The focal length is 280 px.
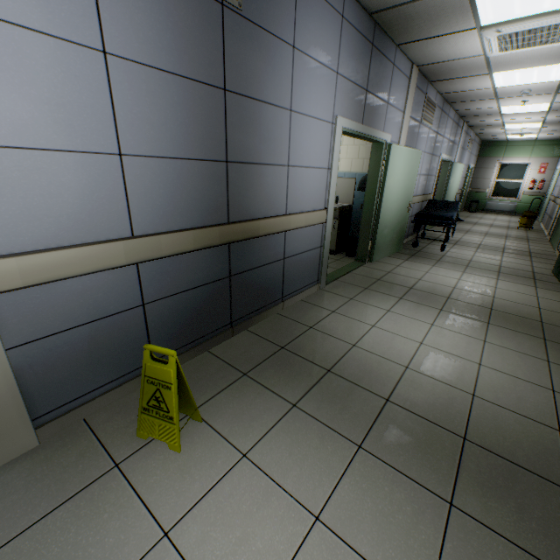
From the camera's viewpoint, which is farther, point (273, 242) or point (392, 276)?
point (392, 276)

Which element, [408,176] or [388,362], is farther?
[408,176]

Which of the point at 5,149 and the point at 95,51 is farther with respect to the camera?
the point at 95,51

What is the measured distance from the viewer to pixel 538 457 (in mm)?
1716

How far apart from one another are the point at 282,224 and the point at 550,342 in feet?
10.1

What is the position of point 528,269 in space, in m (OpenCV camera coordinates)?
(4.73, -0.19, 5.34)

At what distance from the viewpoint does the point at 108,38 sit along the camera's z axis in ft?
4.77

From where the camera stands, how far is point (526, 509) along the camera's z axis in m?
1.44

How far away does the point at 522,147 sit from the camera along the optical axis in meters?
12.7

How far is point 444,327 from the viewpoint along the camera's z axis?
315cm

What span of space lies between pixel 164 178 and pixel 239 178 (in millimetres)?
682

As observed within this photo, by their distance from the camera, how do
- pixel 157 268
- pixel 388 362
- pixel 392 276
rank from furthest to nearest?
pixel 392 276 > pixel 388 362 > pixel 157 268

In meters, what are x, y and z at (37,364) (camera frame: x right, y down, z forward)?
(-1.37, 0.48, 1.58)

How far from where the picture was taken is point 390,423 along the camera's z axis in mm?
1908

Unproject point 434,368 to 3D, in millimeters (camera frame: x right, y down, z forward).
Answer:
(1362, 783, 2469)

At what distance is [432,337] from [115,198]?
122 inches

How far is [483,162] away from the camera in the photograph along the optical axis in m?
13.7

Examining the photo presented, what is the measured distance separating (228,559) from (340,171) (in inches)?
232

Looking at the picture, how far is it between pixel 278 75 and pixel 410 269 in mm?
3881

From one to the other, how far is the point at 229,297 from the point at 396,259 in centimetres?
417

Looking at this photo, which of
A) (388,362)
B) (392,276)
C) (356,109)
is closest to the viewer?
(388,362)

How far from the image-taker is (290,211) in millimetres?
3062

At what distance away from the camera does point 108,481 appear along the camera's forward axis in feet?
4.87
